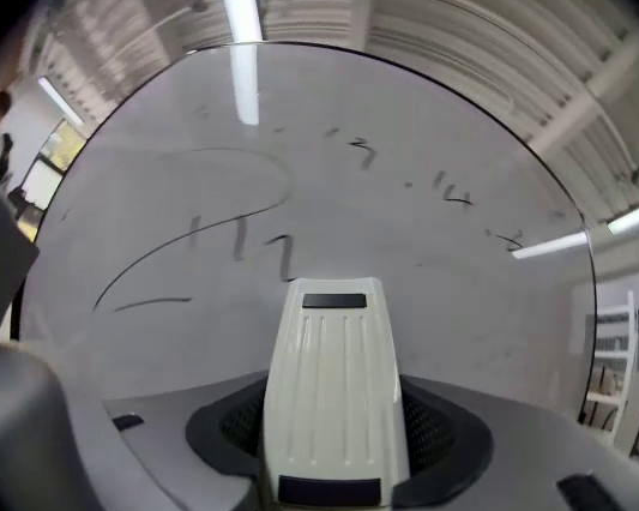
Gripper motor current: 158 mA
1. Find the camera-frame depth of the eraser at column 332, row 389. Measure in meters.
0.063 m.
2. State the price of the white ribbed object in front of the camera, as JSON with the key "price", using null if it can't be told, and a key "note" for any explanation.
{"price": null, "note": "The price can't be told from the photo."}
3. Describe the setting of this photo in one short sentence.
It is an indoor room with a large whiteboard, a ceiling with exposed beams and bright strip lights.
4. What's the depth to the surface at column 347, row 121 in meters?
0.155 m.
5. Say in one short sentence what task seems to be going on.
The robot or gripper seems to be wiping dark marks off a whiteboard.
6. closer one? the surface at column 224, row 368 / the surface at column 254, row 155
The surface at column 224, row 368.
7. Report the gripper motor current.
158 mA
